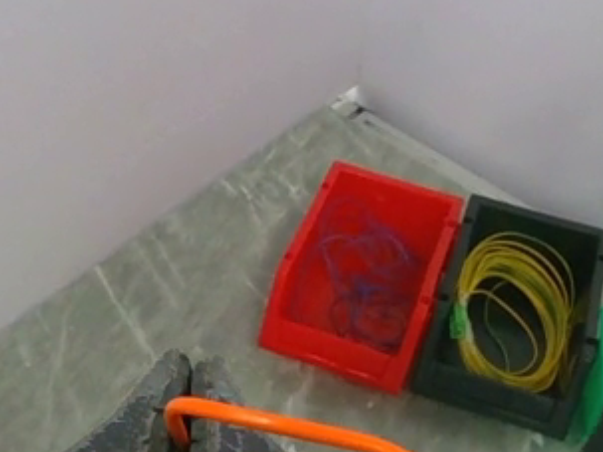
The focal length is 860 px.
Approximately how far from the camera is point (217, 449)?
3.74 inches

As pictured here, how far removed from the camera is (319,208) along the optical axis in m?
0.734

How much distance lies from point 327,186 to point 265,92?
153 millimetres

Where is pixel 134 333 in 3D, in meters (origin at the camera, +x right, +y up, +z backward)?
(-0.145, -0.093, -0.727)

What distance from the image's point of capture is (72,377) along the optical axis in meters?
0.693

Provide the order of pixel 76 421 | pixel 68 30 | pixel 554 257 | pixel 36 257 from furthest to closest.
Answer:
pixel 554 257
pixel 36 257
pixel 76 421
pixel 68 30

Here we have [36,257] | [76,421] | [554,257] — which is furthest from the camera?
[554,257]

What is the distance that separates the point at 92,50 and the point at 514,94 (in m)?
0.420

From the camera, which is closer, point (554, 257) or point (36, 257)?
point (36, 257)

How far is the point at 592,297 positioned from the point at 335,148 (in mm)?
318

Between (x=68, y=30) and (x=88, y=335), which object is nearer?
(x=68, y=30)

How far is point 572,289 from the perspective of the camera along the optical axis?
75.4cm

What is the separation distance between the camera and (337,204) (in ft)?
2.502

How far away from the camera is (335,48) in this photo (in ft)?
2.990

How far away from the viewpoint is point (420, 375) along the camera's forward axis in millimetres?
675

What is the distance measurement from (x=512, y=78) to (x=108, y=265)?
42.2cm

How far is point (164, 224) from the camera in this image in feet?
2.678

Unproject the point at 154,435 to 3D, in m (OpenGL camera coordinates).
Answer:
(-0.017, -0.025, -0.099)

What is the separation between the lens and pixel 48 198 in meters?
0.686

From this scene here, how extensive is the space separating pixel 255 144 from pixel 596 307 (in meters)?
0.371

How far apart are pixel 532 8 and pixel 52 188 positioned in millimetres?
452

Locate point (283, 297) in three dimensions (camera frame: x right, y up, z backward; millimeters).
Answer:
(-16, -58, -690)
